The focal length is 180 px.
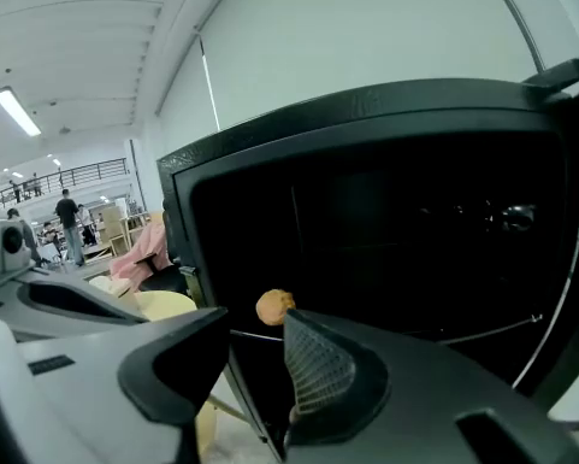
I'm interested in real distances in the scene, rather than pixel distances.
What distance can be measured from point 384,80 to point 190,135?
1.810 meters

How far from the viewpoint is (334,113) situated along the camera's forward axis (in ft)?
0.317

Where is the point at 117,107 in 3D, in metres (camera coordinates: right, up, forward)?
(-2.702, 2.037, 1.728)

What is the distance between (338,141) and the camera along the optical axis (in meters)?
0.101

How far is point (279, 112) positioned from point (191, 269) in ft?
0.495

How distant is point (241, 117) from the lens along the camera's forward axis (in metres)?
1.050

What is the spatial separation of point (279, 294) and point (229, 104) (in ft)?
4.598

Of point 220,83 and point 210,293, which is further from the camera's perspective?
point 220,83

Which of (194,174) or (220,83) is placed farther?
(220,83)

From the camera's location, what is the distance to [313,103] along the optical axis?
97 mm

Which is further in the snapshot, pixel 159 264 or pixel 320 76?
pixel 159 264

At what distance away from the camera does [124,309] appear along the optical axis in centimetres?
7.9

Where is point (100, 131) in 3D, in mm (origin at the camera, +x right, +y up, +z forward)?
(-3340, 1826, 1899)

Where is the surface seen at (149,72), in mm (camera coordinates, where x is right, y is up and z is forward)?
(-1572, 1915, 1288)

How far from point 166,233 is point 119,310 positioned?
182.5 centimetres

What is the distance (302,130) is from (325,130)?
0.014 metres

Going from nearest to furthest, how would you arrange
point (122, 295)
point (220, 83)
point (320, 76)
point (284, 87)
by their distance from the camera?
point (122, 295) < point (320, 76) < point (284, 87) < point (220, 83)

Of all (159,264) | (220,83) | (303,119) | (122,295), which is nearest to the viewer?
(303,119)

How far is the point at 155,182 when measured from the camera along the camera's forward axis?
7.753 ft

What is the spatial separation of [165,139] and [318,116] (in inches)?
123.06

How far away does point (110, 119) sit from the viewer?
6.142 ft

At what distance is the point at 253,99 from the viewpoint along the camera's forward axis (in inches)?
36.99

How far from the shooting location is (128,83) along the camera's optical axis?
1.423 meters
